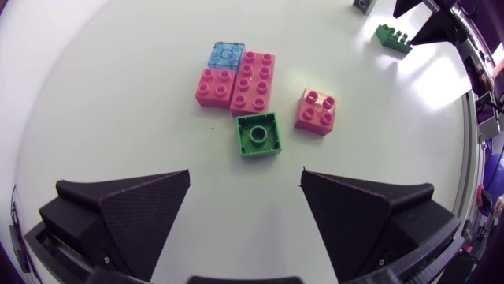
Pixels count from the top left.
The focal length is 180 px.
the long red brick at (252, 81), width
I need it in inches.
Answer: Maybe 1.2 inches.
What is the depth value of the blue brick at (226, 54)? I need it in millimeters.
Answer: I'd estimate 166 millimeters.
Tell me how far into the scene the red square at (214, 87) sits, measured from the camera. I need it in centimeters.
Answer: It's 15.4 centimeters away.
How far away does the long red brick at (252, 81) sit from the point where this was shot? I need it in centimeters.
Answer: I'd estimate 15.3 centimeters.
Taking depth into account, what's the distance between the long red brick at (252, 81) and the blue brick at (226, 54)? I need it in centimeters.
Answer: About 4.2 centimeters apart.
